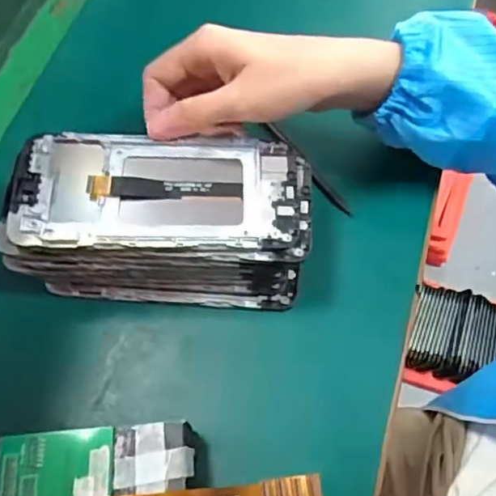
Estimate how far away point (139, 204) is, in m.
0.331
